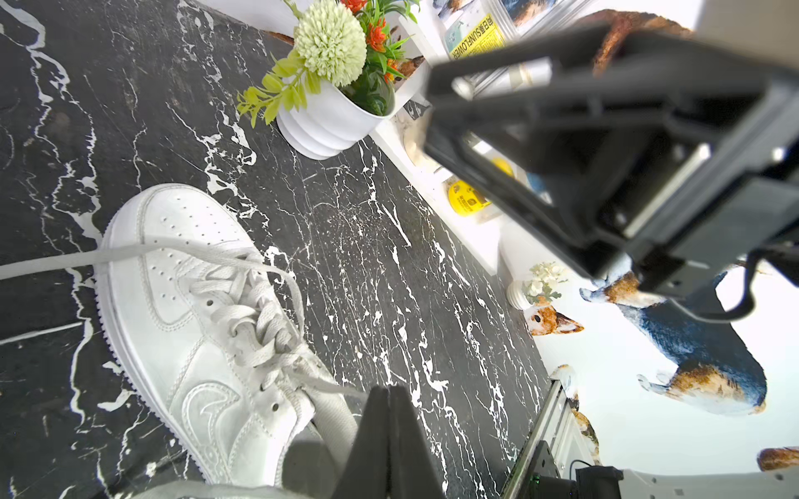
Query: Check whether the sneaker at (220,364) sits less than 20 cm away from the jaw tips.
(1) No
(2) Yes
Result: 2
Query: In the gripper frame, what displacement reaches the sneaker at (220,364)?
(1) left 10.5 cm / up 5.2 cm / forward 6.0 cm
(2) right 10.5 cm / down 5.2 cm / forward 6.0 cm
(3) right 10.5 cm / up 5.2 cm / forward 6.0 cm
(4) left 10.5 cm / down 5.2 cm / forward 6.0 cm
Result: 4
